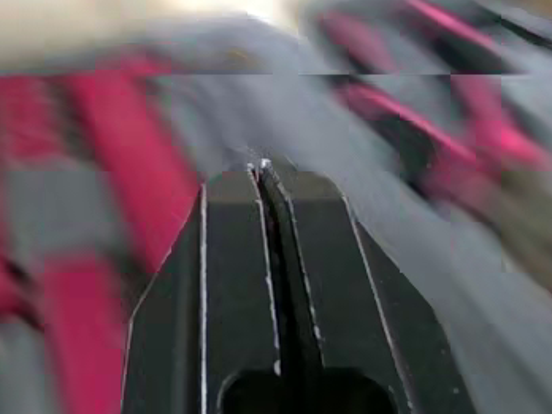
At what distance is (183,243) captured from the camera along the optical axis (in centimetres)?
7.3

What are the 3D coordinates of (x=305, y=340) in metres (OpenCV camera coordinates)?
(0.003, 0.013, 0.064)

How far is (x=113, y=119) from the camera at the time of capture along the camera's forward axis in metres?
0.176

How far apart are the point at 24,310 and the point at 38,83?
7.5 centimetres

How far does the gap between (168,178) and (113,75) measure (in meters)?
0.045

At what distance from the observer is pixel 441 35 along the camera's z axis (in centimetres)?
21.4

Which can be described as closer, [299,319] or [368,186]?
[299,319]

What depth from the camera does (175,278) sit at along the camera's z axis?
0.224 feet

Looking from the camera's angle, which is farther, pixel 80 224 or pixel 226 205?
pixel 80 224

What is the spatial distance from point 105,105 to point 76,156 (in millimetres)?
21

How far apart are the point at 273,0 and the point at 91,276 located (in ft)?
0.449

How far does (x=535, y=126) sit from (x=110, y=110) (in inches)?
4.92

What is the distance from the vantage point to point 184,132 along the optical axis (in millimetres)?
176

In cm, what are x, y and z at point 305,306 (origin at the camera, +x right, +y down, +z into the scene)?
(0.3, 1.0, 6.6)

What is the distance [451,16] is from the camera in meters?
0.221

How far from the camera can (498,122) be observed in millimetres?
190

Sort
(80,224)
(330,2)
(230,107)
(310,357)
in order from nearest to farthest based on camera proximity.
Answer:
(310,357) → (80,224) → (230,107) → (330,2)

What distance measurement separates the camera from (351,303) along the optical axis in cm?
6.6

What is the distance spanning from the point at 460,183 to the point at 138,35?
0.402 feet

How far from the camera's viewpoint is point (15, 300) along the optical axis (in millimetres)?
143

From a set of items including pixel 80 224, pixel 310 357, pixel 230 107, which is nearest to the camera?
pixel 310 357

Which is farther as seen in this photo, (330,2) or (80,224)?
(330,2)

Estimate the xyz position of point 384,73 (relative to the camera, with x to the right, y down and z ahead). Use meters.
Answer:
(0.034, -0.042, 0.199)
